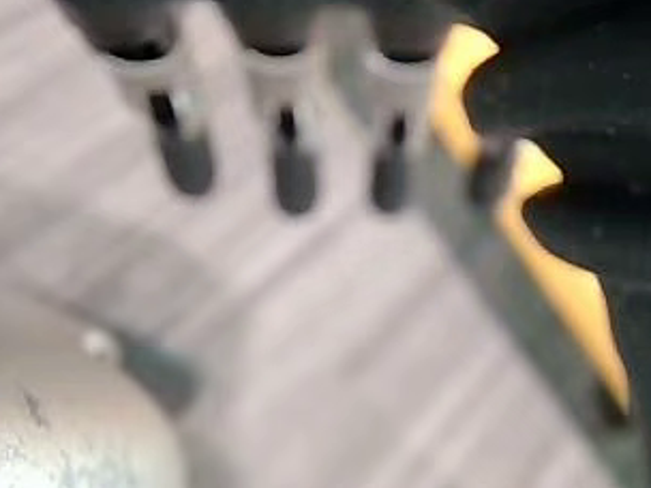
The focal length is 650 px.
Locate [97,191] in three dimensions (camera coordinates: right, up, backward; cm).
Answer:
(-19.3, 4.3, -55.8)

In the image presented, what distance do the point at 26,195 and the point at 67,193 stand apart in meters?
0.031

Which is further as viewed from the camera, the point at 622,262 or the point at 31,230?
the point at 31,230

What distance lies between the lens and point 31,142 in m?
0.544

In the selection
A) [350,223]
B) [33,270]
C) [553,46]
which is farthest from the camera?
[350,223]

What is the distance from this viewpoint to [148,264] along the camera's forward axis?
1.850 feet

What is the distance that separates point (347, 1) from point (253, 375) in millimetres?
510

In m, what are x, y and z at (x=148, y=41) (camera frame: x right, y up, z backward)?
(-0.035, 0.039, -0.133)

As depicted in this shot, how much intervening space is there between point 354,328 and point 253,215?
148 millimetres

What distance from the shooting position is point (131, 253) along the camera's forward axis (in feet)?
1.838

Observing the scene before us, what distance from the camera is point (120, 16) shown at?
116 millimetres

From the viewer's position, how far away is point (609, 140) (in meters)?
0.068

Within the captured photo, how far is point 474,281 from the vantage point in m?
0.713

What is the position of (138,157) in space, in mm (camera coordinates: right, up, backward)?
(-163, 74, -578)

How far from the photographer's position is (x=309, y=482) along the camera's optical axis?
0.588m

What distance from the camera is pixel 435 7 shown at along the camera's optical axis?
10.4 cm

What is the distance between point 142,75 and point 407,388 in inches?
21.72

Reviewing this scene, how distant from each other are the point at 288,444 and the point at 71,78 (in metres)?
0.370

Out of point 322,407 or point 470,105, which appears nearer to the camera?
point 470,105

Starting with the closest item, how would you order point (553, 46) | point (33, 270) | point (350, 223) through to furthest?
point (553, 46)
point (33, 270)
point (350, 223)

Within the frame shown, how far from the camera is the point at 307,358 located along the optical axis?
61.1 cm

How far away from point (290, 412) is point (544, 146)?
54.6cm
